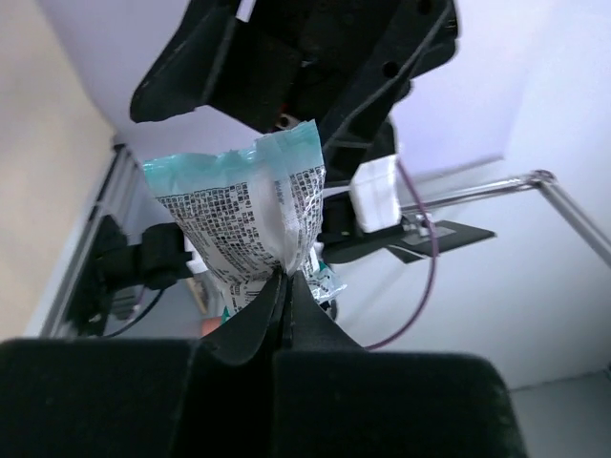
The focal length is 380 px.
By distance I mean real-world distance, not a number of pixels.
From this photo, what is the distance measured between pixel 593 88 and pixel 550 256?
22.95 inches

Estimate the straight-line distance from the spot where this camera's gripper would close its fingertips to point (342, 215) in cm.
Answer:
40.6

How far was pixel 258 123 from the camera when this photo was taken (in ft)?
0.710

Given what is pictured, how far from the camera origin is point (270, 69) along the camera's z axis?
20.4 cm

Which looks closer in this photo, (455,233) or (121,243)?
(121,243)

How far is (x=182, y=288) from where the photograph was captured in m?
0.903

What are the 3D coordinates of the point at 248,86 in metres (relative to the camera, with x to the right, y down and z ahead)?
(-0.031, -0.082, 0.210)

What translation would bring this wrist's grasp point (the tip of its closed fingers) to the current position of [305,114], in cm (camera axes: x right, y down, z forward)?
(0.6, -8.5, 6.8)

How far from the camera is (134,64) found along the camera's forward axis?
2.088 feet

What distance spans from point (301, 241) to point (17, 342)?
104 millimetres

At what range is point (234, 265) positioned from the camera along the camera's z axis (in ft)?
0.475

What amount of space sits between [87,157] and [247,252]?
1.905 ft

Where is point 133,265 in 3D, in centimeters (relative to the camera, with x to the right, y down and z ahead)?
(-24.9, 5.0, 54.3)

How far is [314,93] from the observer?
8.36 inches

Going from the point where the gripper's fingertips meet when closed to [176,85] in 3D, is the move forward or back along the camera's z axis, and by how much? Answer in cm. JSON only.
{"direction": "forward", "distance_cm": 2.0}

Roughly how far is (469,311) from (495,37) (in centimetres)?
98.6

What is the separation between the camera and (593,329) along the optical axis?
1654 mm

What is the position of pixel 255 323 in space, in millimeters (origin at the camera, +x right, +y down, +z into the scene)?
(-12, 22, 89)

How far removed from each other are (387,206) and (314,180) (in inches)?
14.54

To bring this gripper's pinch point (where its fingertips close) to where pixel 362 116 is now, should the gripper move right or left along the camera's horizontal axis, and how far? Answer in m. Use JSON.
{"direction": "right", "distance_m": 0.036}

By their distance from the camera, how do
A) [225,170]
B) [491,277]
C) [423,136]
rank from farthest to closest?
1. [491,277]
2. [423,136]
3. [225,170]

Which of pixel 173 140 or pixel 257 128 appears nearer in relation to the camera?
pixel 257 128

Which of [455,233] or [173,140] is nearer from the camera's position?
[173,140]

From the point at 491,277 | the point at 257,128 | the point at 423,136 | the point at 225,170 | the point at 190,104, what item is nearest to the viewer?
the point at 225,170

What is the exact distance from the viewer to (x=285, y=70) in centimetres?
20.3

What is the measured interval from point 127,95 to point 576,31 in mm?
853

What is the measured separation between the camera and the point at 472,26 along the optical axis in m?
0.672
